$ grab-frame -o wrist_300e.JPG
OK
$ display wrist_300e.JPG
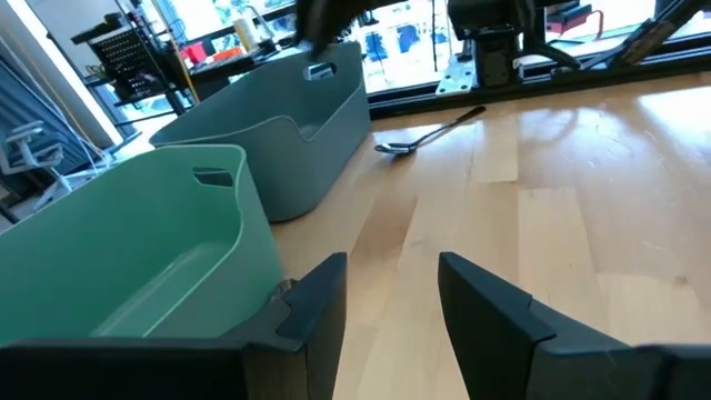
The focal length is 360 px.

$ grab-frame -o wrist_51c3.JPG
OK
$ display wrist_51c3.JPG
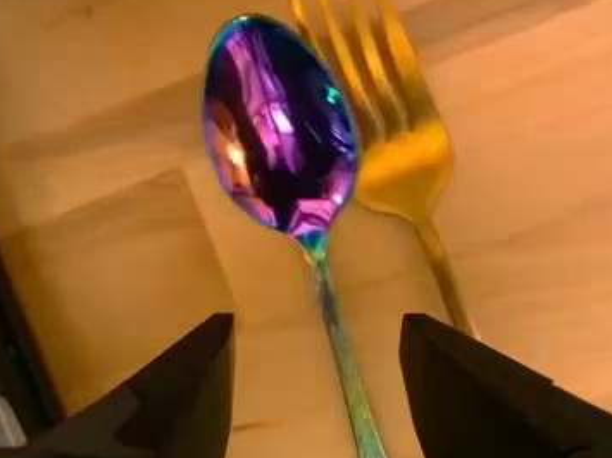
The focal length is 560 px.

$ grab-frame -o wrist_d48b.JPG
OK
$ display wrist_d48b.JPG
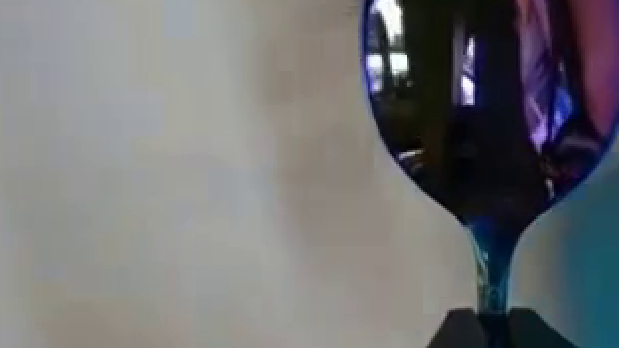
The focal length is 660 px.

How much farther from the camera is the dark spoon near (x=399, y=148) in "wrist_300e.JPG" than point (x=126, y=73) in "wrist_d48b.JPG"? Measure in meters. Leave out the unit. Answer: 0.171
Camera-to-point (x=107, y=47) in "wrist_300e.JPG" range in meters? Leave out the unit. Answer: 2.023
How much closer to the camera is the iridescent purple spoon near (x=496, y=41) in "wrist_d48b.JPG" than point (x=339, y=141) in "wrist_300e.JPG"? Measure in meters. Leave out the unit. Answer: 0.334
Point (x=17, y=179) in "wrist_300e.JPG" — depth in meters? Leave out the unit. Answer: 3.370
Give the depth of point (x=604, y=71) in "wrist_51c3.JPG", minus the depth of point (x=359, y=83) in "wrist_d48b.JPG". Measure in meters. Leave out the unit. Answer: -0.164
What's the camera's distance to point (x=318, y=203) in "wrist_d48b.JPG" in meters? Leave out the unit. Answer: 0.273
